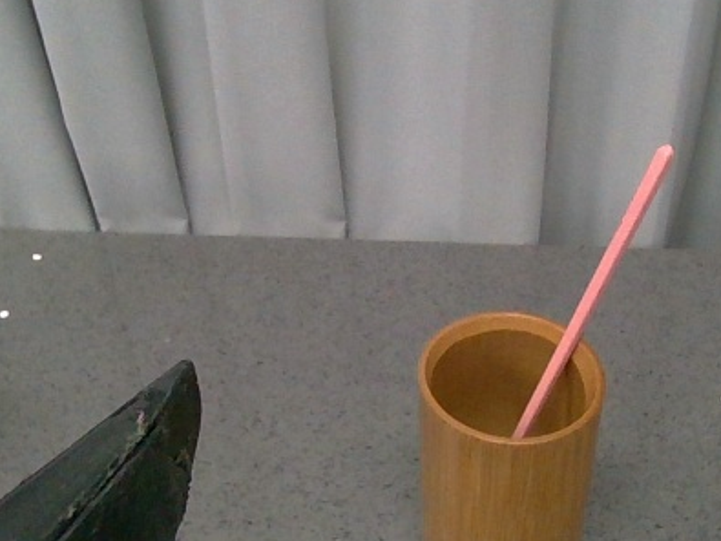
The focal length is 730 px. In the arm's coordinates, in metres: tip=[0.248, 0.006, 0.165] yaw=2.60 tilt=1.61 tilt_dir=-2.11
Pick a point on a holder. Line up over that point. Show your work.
Holder: pixel (510, 465)
Going straight down, the gripper lands: below the picture
Offset right in the picture: about 0.021 m
Offset up in the picture: about 0.132 m
Picture right, in the arm's axes = (cos(yaw), sin(yaw)) = (cos(2.60), sin(2.60)) = (-0.857, 0.516)
Picture up, in the arm's axes = (-sin(yaw), cos(yaw)) = (-0.516, -0.857)
Move = offset right * picture right + offset up * picture up = 0.021 * (-0.857, 0.516) + 0.132 * (-0.516, -0.857) = (-0.086, -0.102) m
New position = tip + move = (0.248, 0.006) + (-0.086, -0.102) = (0.162, -0.096) m
Distance to move = sqrt((-0.086)^2 + (-0.102)^2) = 0.133 m
Lined up before moving (within 0.02 m)? 0.133 >= 0.02, so no
